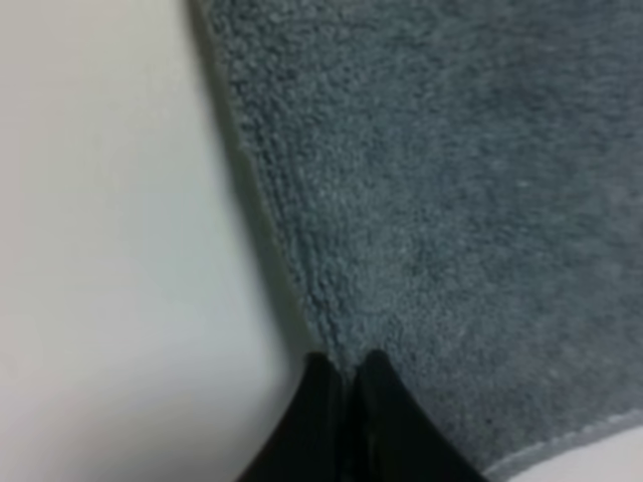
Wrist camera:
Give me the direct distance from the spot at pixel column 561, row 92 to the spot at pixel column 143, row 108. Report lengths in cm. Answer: approximately 8.4 cm
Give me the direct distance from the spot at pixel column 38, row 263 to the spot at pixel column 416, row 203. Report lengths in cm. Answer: approximately 7.6 cm
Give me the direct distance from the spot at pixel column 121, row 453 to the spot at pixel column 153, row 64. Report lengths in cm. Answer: approximately 8.2 cm
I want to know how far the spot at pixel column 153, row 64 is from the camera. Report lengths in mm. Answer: approximately 115 mm
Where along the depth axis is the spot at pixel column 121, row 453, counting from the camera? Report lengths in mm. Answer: approximately 134 mm
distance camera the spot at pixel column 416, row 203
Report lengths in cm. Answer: approximately 12.6 cm
